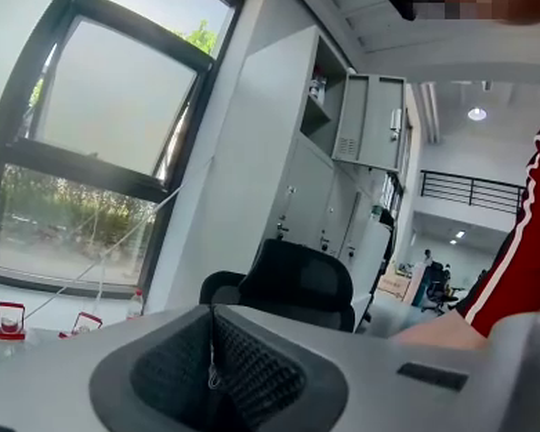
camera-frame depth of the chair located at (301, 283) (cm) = 63.3
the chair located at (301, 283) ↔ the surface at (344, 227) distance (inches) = 21.7
